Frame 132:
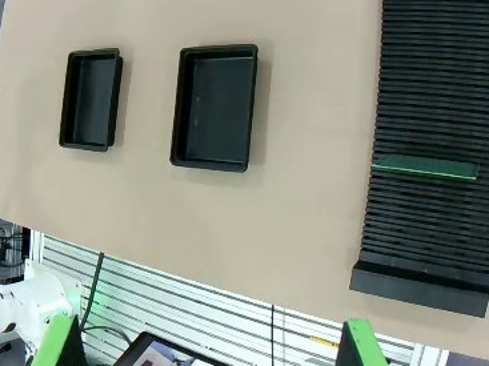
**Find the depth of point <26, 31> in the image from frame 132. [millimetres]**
1000 millimeters

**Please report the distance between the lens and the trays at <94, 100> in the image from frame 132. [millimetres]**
879 millimeters

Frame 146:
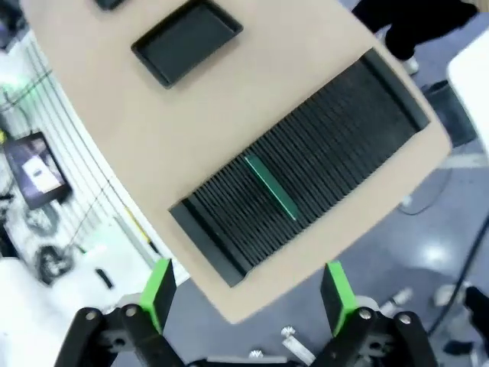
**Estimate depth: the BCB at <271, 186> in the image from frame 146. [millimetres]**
447 millimeters

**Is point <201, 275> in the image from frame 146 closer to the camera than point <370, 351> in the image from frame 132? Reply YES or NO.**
NO

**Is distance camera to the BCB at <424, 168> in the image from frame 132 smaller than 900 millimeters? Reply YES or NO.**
YES

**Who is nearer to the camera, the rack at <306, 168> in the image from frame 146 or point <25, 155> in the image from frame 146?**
the rack at <306, 168> in the image from frame 146

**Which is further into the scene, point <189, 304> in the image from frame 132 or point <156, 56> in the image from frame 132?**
point <189, 304> in the image from frame 132

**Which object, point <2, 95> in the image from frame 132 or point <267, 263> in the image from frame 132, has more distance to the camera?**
point <2, 95> in the image from frame 132

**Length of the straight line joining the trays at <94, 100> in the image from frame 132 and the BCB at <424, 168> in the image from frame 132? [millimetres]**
618 millimeters

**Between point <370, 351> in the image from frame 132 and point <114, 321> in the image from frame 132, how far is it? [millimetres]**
1030 millimeters

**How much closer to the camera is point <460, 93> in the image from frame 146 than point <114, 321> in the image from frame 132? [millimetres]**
588 millimeters

